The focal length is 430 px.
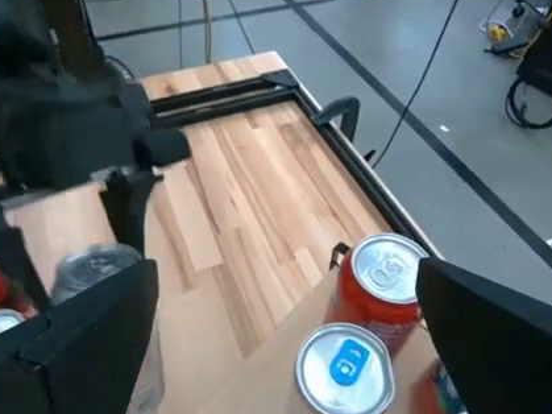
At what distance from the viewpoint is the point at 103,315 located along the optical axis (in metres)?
0.074

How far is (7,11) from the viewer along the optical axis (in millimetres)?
180

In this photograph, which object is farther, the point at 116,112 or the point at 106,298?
the point at 116,112

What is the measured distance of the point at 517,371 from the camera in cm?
7.6

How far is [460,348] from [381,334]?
20.6cm

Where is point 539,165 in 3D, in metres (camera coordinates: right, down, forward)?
(1.244, -0.197, 2.076)

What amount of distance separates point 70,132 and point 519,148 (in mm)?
2348

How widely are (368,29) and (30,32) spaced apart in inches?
119.56

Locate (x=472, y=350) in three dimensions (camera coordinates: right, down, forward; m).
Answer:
(0.039, 0.029, 0.088)

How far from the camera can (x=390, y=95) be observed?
2.405m

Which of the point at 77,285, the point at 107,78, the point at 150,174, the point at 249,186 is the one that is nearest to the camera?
the point at 107,78

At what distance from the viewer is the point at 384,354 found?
0.236 m

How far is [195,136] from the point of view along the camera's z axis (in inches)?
30.24

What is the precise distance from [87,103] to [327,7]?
128.55 inches

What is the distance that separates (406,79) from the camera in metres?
2.523

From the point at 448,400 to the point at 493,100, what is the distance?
2.465 meters

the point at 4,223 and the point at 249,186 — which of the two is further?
the point at 249,186

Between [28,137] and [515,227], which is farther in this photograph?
[515,227]

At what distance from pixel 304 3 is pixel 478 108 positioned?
151.9 cm

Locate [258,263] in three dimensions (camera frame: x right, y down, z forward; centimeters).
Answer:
(-2.5, 7.8, 60.1)

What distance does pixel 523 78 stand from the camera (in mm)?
2290

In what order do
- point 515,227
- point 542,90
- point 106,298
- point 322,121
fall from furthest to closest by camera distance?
point 542,90, point 515,227, point 322,121, point 106,298

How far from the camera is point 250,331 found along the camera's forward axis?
53.4 cm
